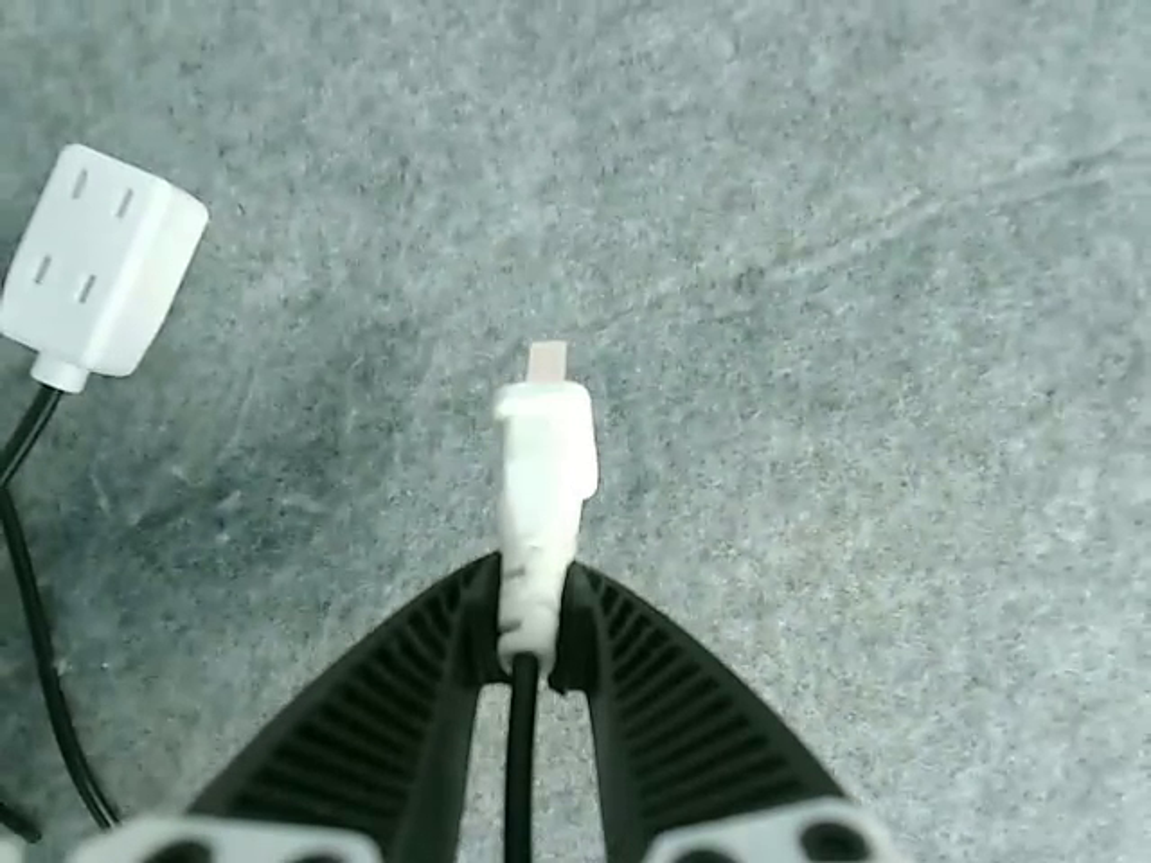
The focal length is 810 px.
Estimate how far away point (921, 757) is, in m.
0.206
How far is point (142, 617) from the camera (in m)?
0.206
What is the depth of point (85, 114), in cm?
20.9
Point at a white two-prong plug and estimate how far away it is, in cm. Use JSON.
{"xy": [544, 459], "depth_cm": 12.7}
